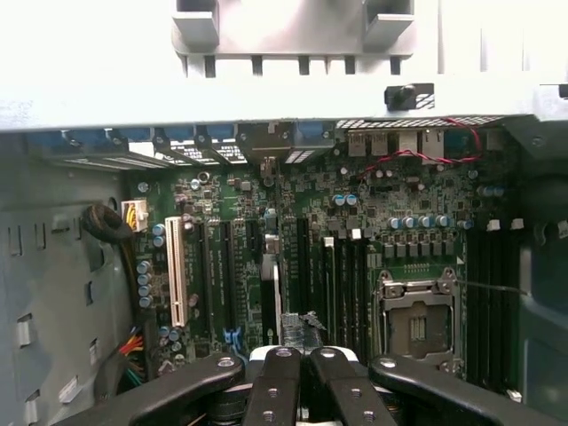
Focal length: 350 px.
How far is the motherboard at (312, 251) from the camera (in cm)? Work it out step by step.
Physical size: about 27.3 cm
Endpoints: (137, 251), (466, 251)
Apparent size = 466 - 137 = 329 px
Distance = focal length * physical size / apparent size = 350 * 27.3 / 329 = 29.0 cm
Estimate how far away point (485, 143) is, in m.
0.28
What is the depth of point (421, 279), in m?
0.29
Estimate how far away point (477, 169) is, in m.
0.29
